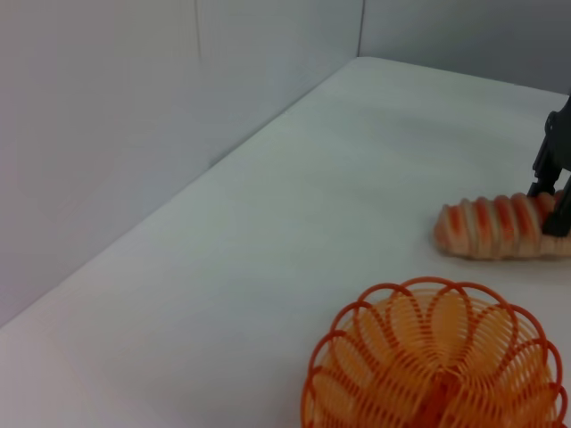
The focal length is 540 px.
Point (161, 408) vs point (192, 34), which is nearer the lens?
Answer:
Point (161, 408).
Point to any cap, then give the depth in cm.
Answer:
Not in the image.
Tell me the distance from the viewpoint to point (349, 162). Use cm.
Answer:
Around 61.5 centimetres.
